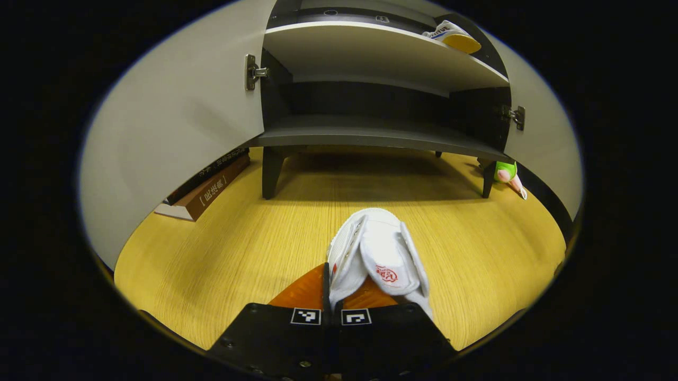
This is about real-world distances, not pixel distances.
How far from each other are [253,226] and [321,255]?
11.0cm

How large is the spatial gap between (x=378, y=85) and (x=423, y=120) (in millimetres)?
169

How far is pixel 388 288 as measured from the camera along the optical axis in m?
0.098

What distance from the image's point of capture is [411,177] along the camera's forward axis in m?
0.340

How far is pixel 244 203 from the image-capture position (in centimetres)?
26.0

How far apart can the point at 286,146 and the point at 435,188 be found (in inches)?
11.56

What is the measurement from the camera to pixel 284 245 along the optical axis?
0.192 m

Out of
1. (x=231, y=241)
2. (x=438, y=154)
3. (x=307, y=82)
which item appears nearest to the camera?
(x=231, y=241)

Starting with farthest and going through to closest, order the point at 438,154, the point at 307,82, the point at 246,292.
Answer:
the point at 438,154
the point at 307,82
the point at 246,292

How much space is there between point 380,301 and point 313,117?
361 mm

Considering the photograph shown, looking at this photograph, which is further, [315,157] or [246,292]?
[315,157]

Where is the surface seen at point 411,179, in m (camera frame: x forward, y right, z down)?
(0.334, 0.157, -0.030)

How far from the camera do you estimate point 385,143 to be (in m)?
0.202

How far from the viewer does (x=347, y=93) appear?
0.362 metres

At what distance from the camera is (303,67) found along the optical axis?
278 mm

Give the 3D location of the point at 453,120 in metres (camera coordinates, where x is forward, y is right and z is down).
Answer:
(0.355, 0.330, -0.233)

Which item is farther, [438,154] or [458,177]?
[438,154]

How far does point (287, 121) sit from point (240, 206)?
0.194m

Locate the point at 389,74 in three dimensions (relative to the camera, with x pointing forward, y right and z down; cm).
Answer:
(30.6, 12.6, -33.2)

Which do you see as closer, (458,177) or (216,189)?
(216,189)

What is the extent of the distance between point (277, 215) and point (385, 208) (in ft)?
0.550

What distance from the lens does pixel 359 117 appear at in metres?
0.328

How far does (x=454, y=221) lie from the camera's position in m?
0.221
